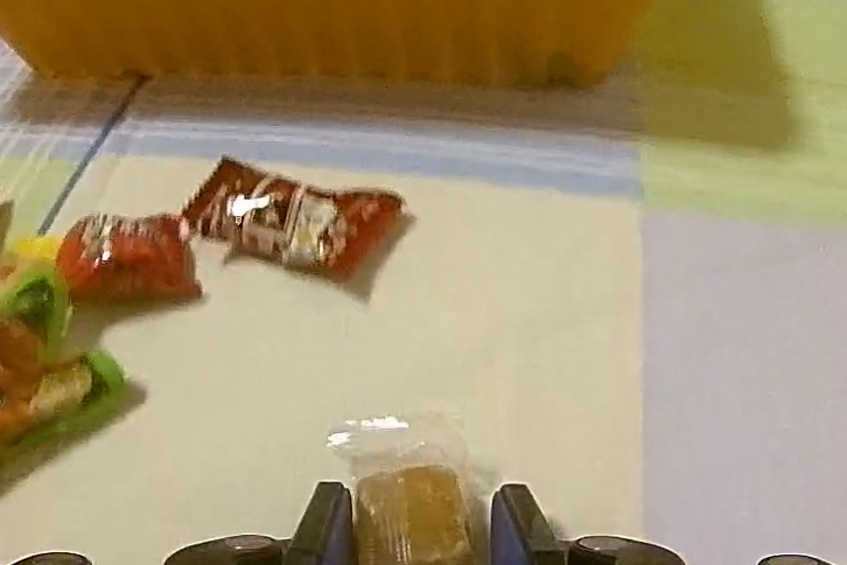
Where in 3D space is the red candy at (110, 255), relative to the camera? Use the camera axes x right, y down, z forward and give the answer in inches.
=> -3.1, -0.4, 8.2
